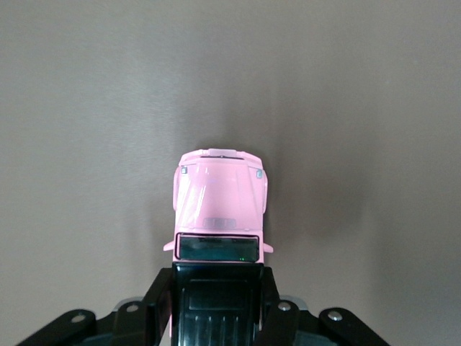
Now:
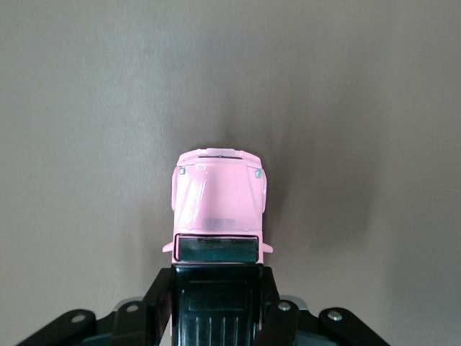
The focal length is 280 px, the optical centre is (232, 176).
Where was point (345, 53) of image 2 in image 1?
[327, 194]
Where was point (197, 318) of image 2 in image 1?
moved
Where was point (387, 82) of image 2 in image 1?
[365, 214]
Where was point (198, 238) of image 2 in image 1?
moved
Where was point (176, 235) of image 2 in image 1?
moved
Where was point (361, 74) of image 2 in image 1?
[343, 209]
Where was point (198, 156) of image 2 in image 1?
moved
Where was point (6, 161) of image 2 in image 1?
[42, 304]
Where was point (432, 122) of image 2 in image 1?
[408, 242]
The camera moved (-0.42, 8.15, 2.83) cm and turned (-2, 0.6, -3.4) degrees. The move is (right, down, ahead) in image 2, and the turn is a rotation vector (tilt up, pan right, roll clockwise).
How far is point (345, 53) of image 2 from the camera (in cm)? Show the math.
Same point in image 1: (327, 194)
Lens distortion: small
Corrected for the turn = (327, 194) rotated by (2, -0.6, 3.4) degrees = (323, 190)
Shift in y = 190 - 53 = 137 px
Pixels from centre = 190 - 176 = 14 px
Depth = (focal length * move down - pixels from centre * move ahead) / shift = (280 * 8.15 - 14 * 2.83) / 137 = (2282 - 39.62) / 137 = 2242.38 / 137 = 16.4 cm
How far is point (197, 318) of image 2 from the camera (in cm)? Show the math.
Same point in image 1: it moved, so can't triangulate
Estimated depth ~ 13.0 cm
